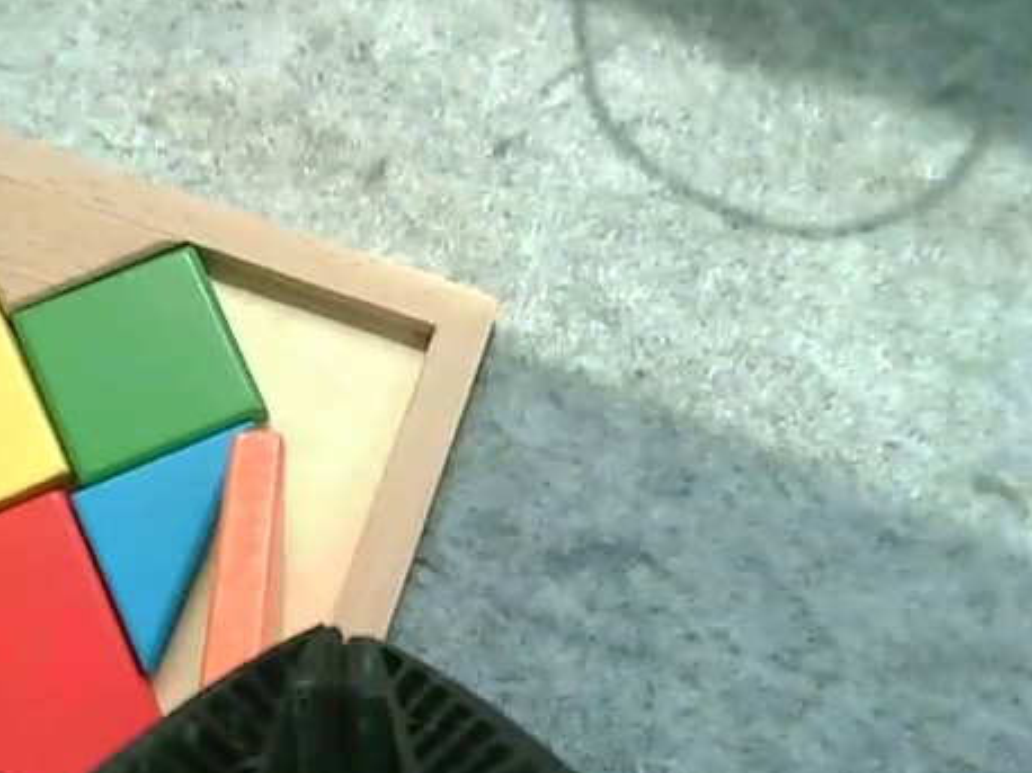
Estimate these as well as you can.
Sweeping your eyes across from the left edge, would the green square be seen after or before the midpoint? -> Before
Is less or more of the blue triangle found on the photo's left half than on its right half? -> More
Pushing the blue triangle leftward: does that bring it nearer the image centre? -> No
